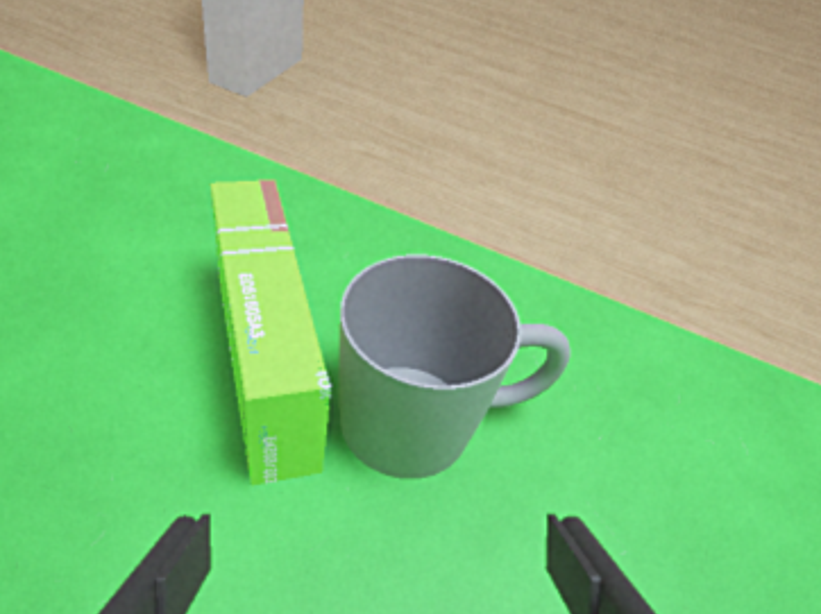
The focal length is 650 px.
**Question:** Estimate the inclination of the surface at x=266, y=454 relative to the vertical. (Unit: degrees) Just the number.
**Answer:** 0

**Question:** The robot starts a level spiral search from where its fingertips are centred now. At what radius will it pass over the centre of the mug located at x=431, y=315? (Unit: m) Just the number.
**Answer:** 0.126

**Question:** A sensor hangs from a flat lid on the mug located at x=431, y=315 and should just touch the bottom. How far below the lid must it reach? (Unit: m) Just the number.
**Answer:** 0.070

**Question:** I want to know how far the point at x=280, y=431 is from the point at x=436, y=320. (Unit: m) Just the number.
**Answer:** 0.093

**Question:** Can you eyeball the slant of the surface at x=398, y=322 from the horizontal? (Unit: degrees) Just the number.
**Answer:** 86

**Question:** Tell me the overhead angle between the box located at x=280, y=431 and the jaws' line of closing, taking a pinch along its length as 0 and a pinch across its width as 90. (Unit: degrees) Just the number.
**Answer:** 75

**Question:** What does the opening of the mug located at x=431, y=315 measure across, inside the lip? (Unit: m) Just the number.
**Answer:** 0.069

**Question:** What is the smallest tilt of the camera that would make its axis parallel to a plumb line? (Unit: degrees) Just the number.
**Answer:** 45

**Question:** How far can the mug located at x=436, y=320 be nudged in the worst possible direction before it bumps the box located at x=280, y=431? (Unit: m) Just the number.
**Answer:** 0.009

